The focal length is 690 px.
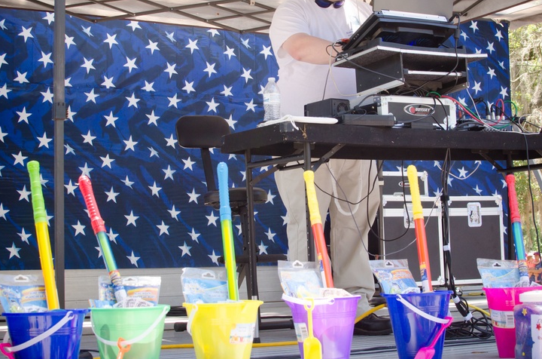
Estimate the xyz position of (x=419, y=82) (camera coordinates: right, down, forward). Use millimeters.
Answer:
(579, -377, 2673)

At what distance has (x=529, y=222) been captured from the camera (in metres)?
14.8

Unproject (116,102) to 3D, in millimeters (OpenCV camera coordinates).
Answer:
(-1249, -618, 5584)

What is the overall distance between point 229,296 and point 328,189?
154cm

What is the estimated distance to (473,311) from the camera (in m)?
3.83

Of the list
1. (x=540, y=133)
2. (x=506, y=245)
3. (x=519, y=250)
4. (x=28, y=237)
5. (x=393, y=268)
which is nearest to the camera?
(x=393, y=268)

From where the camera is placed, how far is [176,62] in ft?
19.1

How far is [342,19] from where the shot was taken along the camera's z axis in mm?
3326

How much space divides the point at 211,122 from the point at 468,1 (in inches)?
99.3

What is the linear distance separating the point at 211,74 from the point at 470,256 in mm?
2827

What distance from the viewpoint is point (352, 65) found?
8.73ft

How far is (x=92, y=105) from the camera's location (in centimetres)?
552

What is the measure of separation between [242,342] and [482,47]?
6.02 meters

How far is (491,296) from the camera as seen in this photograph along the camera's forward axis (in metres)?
2.02

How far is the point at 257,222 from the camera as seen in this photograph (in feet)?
18.9

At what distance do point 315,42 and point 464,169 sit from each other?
13.7ft

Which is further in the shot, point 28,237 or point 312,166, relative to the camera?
point 28,237

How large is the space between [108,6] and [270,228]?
2.22 meters

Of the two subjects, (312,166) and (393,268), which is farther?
(312,166)

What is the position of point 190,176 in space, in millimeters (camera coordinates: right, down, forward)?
(-672, -29, 5752)

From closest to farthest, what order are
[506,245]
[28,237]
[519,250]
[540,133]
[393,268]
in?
[393,268] → [519,250] → [540,133] → [28,237] → [506,245]

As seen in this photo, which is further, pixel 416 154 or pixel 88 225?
pixel 88 225

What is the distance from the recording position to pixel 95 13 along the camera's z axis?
5375 millimetres
